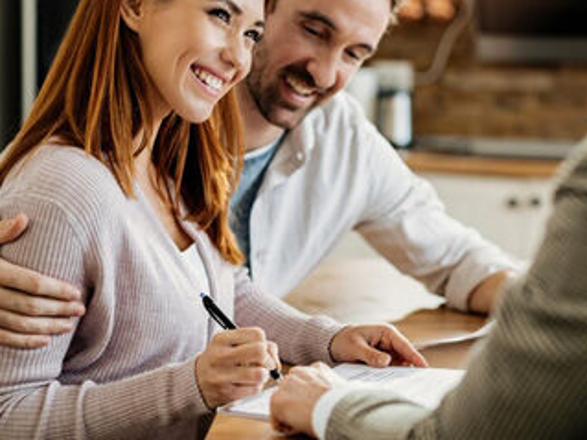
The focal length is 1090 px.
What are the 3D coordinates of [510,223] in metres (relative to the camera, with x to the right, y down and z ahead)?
(0.72, 0.01, 3.58)

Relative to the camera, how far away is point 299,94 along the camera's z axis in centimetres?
189

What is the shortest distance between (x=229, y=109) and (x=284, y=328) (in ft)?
1.06

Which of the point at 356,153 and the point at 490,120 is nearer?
the point at 356,153

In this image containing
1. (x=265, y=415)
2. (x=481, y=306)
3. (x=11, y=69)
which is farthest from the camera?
(x=11, y=69)

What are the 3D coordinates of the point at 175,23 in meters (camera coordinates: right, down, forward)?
(-0.14, -0.24, 1.34)

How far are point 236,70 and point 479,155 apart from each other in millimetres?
2574

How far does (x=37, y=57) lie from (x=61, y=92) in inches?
92.2

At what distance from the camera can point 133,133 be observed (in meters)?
1.36

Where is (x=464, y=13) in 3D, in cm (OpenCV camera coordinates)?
(66, -79, 414)

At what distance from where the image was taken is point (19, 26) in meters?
3.82

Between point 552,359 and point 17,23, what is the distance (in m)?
3.35

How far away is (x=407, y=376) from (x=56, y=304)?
1.37 feet

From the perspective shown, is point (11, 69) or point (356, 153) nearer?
point (356, 153)

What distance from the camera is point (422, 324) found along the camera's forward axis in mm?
1654

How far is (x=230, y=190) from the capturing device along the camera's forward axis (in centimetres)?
154

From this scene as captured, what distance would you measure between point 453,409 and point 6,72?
321 centimetres

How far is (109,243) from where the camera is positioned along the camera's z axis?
1206 millimetres

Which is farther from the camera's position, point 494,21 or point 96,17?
point 494,21

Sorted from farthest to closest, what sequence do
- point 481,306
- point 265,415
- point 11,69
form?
1. point 11,69
2. point 481,306
3. point 265,415

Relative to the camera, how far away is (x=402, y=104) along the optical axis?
158 inches

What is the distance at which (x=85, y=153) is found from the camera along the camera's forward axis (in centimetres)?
125

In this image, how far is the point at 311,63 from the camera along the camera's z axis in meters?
1.88
